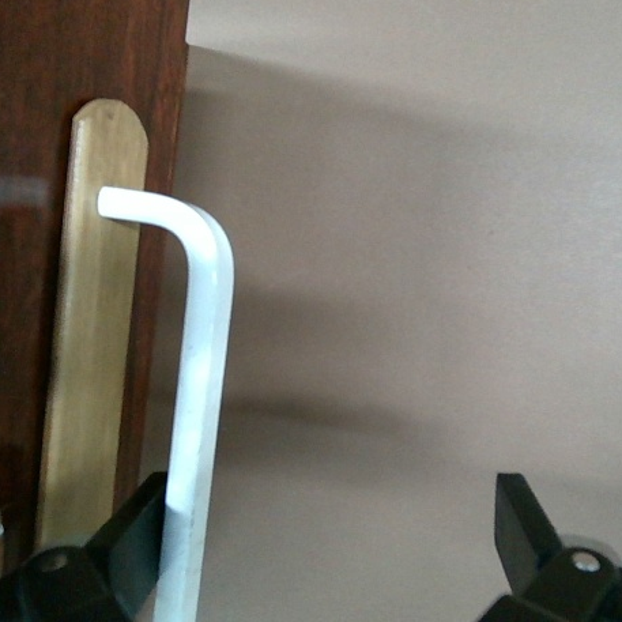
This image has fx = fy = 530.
The left-right offset of the drawer seen at column 15, row 241 with respect to the end effector is 7.4 cm to the left.
Relative to the gripper's fingertips, the brown table cover seen at column 546, row 241 is positioned 9.4 cm to the right, 8.3 cm up and 10.0 cm forward.
Relative to the camera, the white handle seen at column 199, row 379 sits at a depth of 12.9 cm.
The alignment correction needed for the white handle seen at column 199, row 379 in the end effector's frame is 3.2 cm to the left and 4.6 cm up.
